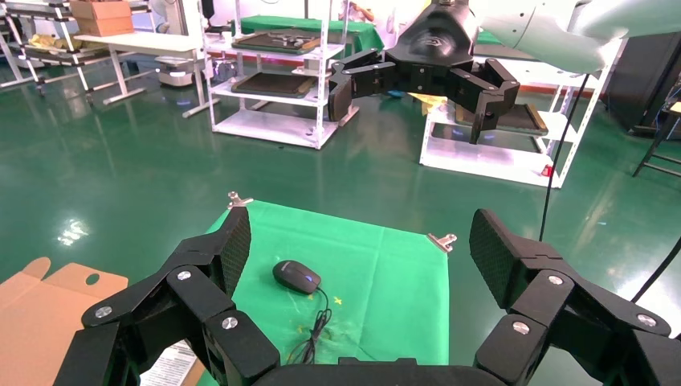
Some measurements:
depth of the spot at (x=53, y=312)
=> ~0.589m
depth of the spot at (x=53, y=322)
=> ~0.574m
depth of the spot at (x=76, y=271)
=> ~0.662m
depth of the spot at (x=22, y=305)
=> ~0.596m
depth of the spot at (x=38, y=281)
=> ~0.639m
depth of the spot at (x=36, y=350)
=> ~0.534m
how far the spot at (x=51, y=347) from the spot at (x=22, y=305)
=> ~0.123m
